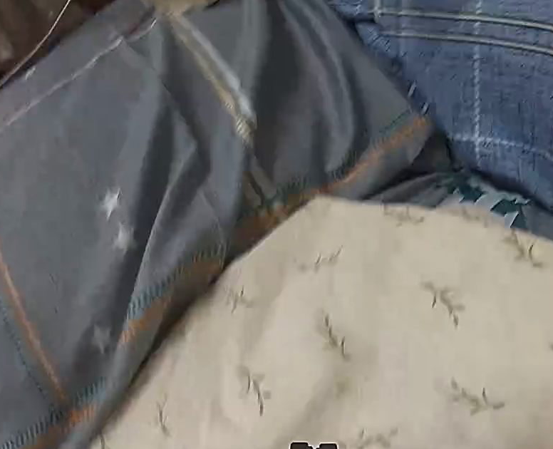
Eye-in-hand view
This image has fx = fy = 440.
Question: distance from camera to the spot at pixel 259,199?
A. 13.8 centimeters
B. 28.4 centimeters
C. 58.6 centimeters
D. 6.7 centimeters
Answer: B.

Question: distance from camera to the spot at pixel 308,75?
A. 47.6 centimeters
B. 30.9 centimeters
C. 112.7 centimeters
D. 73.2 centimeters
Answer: B.

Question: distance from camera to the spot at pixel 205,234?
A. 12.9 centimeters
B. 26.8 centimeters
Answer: B.

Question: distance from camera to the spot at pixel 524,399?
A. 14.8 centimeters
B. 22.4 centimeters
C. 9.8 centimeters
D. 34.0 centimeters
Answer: A.

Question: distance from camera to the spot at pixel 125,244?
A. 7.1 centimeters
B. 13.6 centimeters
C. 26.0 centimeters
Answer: C.

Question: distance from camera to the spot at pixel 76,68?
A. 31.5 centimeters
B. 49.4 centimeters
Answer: A.

